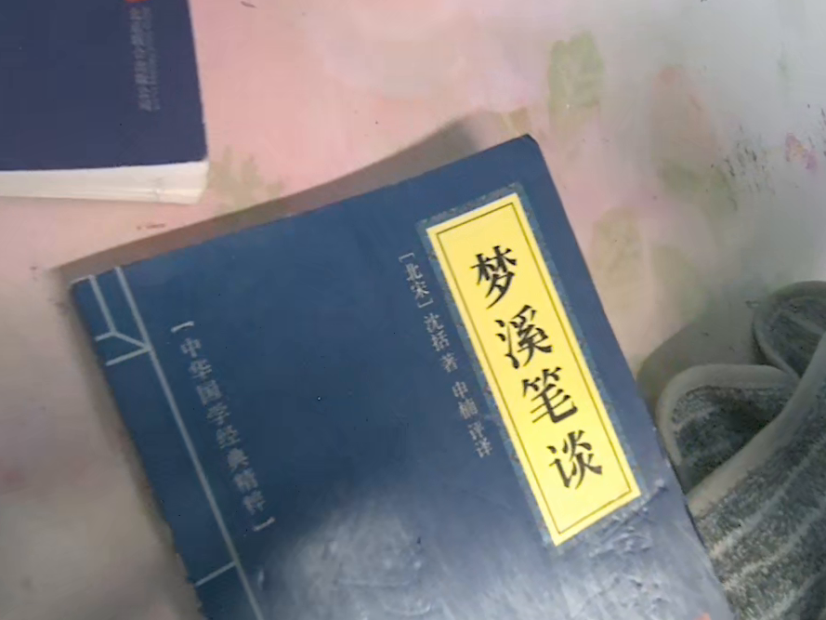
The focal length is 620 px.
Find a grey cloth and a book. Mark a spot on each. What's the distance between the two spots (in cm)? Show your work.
Grey cloth: at (822, 551), depth ~ 20.5 cm
Book: at (383, 412), depth ~ 15.6 cm
Gap in the image plane ~ 14.8 cm
Depth gap = 20.5 - 15.6 = 4.9 cm
Distance = sqrt(gap in the image plane**2 + depth gap**2) = sqrt(14.8**2 + 4.9**2) = 15.6 cm
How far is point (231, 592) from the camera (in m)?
0.134
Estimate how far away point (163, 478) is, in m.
0.132
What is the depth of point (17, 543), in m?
0.125
